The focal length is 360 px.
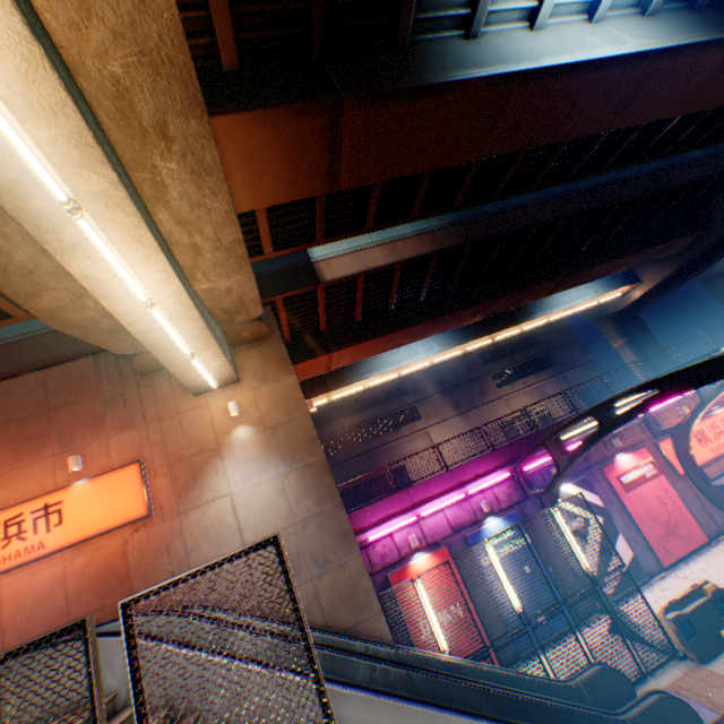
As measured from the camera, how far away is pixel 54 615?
9328 millimetres

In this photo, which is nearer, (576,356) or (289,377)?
(289,377)

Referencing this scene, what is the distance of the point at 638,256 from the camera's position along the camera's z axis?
72.3 feet

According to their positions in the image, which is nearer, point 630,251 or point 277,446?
point 277,446

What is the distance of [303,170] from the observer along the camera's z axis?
7.76 meters

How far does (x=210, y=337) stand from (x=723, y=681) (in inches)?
610

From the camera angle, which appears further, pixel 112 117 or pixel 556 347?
pixel 556 347

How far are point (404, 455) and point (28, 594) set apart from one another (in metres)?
30.6

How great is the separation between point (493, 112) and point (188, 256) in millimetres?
7600

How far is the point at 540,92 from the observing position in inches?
330

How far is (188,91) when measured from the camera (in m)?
4.98

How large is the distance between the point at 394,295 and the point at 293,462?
930 cm

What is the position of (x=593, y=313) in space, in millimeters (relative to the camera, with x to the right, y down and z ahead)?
(20710, -4304, 32406)

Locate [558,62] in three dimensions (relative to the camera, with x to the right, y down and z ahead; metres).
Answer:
(4.31, -6.56, 7.94)

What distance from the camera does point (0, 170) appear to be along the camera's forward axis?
4414 millimetres

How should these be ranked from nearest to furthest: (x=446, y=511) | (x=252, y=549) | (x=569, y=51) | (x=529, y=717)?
(x=252, y=549) < (x=529, y=717) < (x=569, y=51) < (x=446, y=511)

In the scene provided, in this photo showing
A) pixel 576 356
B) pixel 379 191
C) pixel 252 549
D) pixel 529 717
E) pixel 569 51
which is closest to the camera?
pixel 252 549

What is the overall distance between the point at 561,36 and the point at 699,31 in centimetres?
407

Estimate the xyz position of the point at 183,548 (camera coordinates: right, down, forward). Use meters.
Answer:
(-5.02, 5.24, 10.20)

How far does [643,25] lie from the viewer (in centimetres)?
902

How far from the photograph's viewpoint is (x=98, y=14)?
159 inches

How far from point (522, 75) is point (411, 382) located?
109 feet

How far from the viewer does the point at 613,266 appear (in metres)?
21.9
